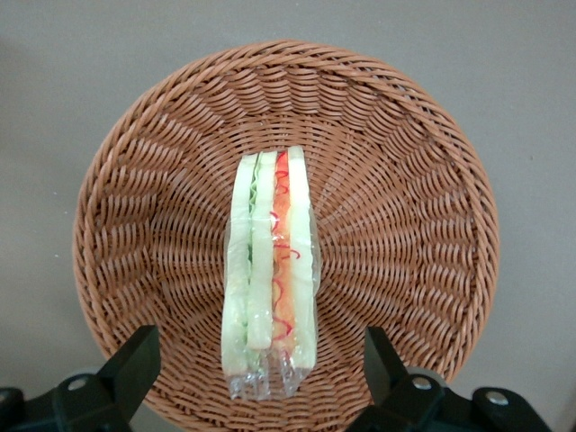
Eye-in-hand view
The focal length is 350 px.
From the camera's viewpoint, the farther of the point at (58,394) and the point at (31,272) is the point at (31,272).
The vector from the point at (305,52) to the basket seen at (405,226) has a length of 5.9 inches.
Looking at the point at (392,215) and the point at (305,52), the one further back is the point at (392,215).
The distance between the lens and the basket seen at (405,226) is 11.0 inches.
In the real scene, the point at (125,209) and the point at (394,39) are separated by 9.6 inches, point to point.
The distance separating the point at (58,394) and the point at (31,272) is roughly 9.8 inches.
